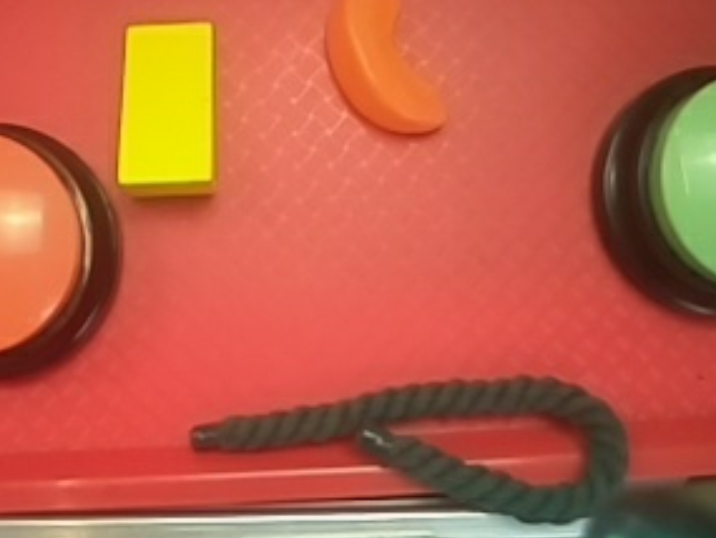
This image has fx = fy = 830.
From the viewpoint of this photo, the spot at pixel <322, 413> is 28.3 cm away.
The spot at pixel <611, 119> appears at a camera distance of 31.0 cm.
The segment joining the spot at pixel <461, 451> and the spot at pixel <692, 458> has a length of 8.1 cm.
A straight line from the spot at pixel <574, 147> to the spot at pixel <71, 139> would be 17.8 cm long.
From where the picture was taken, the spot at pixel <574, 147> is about 30.7 cm away.
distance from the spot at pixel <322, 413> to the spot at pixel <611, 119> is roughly 14.8 cm
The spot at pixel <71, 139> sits 28.6 cm from the camera.
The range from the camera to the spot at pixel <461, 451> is 28.7 cm.
